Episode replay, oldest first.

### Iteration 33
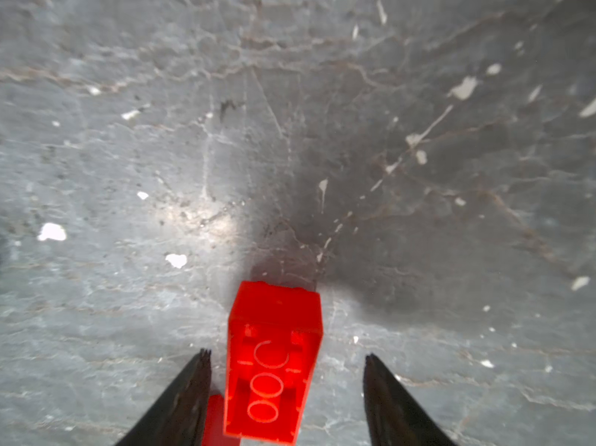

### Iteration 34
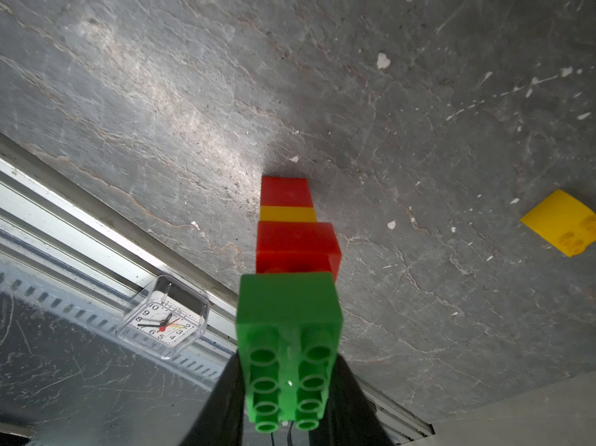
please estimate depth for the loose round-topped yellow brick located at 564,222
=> 7.9 inches
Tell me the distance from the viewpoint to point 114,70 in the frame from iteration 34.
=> 5.2 inches
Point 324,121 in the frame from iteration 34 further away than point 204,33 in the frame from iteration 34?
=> Yes
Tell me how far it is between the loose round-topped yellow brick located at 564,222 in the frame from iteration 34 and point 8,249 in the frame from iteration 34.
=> 17.0 inches
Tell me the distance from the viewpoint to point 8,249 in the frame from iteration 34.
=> 7.4 inches
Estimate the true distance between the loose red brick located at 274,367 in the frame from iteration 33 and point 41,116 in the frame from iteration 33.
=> 4.4 inches
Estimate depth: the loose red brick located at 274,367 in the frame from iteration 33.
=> 3.5 inches
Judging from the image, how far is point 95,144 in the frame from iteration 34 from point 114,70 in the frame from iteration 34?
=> 1.8 inches
